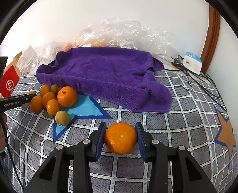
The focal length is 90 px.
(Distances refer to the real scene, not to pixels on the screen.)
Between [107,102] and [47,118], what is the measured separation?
0.439 ft

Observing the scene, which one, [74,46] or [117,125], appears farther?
[74,46]

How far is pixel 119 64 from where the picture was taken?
26.1 cm

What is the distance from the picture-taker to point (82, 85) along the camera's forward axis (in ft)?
0.55

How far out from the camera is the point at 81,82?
16.4 cm

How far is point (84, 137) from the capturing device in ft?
0.42

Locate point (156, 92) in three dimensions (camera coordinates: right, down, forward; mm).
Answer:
(61, -14, 147)

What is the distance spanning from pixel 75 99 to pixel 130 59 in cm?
22.1

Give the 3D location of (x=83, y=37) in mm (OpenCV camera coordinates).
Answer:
(-182, -308, 335)

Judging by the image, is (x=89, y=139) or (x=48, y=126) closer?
(x=89, y=139)

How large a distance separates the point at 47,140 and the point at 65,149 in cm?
9.7

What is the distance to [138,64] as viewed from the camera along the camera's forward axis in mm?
265

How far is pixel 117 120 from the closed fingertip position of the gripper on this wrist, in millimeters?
22

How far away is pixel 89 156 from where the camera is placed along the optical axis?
0.06 meters

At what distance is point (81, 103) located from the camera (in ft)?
0.56

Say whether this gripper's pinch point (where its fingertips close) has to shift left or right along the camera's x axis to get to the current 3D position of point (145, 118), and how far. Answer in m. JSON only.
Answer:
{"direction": "right", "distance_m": 0.041}

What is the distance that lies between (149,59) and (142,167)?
0.846 feet

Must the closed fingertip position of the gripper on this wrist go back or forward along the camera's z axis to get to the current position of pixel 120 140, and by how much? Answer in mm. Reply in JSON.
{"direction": "back", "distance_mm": 42}

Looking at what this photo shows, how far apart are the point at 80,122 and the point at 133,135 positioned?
0.321 feet

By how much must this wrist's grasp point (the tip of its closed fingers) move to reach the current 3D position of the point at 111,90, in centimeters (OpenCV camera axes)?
(-1.8, -5.5, 2.7)

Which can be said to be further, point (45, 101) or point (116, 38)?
point (116, 38)

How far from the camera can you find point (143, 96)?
5.75 inches

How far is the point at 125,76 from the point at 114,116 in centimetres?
11.0

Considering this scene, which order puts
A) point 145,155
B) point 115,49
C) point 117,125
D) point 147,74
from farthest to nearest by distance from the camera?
point 115,49 → point 147,74 → point 117,125 → point 145,155

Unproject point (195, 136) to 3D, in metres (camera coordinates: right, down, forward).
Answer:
(0.138, 0.066, 0.117)

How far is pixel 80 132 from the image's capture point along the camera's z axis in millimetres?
132

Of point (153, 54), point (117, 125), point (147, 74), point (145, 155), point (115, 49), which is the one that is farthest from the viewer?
point (153, 54)
